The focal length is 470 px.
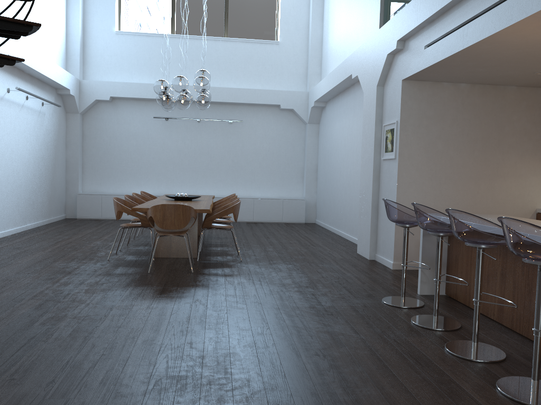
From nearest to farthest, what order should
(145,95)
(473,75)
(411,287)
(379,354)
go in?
1. (379,354)
2. (411,287)
3. (473,75)
4. (145,95)

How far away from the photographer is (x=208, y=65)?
11.9 m

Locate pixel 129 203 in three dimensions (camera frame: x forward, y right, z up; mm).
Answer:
(6790, -2041, -11)

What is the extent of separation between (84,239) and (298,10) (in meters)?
7.89

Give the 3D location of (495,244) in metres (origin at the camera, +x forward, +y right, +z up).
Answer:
(3.12, 1.50, -0.28)

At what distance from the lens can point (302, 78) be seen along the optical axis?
39.9 feet

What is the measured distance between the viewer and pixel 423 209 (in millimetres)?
3779

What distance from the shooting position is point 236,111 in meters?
12.0

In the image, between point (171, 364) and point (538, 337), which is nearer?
point (538, 337)

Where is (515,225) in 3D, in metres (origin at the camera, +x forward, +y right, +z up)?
(2.57, 1.34, -0.13)

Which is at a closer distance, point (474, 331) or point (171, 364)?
point (171, 364)

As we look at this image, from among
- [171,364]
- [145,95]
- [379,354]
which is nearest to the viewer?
[171,364]

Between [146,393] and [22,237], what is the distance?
6593 millimetres

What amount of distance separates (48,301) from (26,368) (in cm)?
153

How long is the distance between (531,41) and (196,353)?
3.97 meters

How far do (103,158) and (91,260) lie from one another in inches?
238

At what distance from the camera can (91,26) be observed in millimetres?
11485

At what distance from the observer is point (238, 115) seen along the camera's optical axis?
1202 centimetres

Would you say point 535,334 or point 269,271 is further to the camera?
point 269,271

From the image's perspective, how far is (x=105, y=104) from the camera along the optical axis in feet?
38.2

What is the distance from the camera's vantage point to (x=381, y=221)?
22.1ft

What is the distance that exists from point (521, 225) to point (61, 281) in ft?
14.5

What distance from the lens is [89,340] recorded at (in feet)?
10.9
